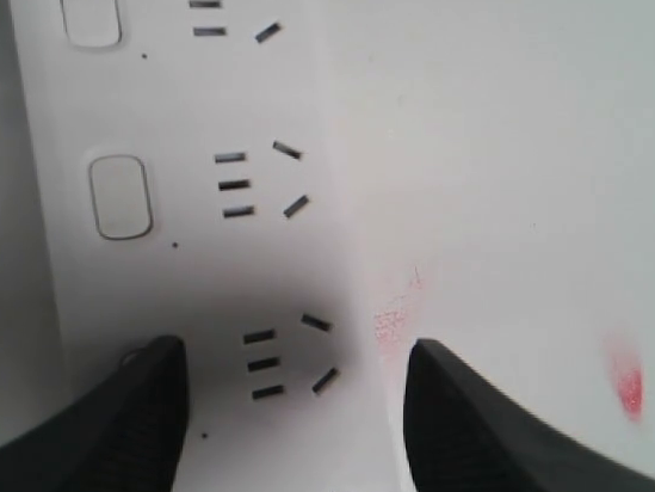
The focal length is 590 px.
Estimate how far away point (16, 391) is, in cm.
14.1
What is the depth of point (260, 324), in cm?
13.2
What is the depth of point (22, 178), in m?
0.142
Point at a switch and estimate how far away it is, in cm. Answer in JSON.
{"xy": [121, 196], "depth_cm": 12.3}
